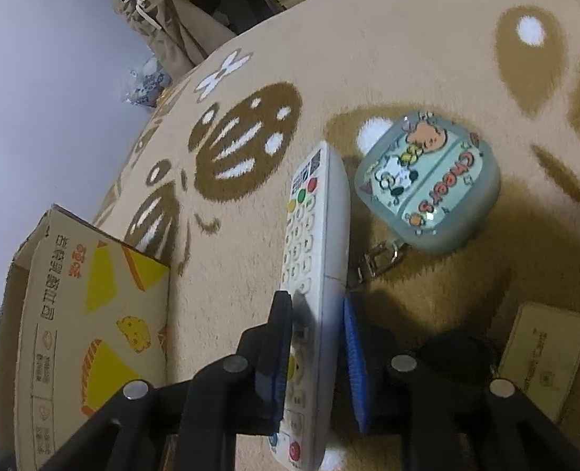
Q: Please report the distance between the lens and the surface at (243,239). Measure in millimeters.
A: That's 200 mm.
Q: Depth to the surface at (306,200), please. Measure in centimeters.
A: Roughly 15 cm.
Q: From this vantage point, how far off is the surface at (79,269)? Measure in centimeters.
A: It's roughly 18 cm from the lens.
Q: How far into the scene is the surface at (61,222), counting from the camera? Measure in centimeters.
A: Its depth is about 17 cm.
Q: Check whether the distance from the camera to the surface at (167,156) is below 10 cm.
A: nope
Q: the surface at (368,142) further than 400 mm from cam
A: nope
